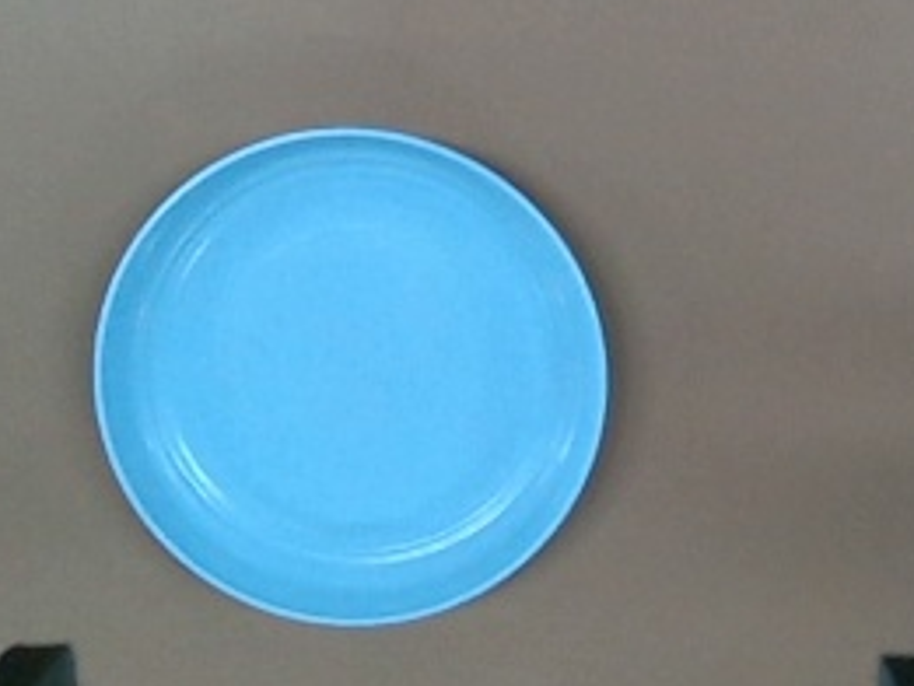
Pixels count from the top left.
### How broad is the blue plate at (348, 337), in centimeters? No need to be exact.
The blue plate at (348, 337): about 20 centimeters.

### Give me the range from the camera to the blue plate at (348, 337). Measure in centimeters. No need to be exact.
The blue plate at (348, 337) sits about 54 centimeters away.

